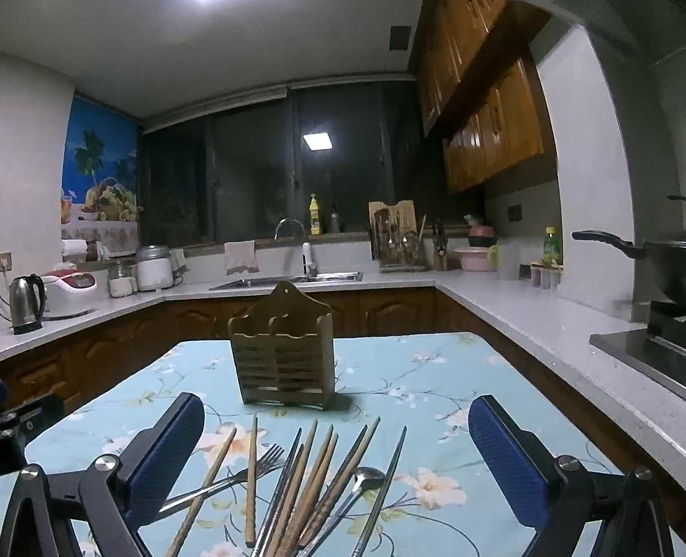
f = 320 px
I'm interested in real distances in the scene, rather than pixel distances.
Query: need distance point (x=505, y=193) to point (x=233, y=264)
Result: 1.81 m.
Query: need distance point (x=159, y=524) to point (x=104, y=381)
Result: 1.22 m.
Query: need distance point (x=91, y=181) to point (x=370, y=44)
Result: 2.11 m.
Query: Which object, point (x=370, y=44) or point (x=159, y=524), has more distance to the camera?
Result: Point (x=370, y=44).
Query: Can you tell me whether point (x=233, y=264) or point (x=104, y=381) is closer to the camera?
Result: Point (x=104, y=381).
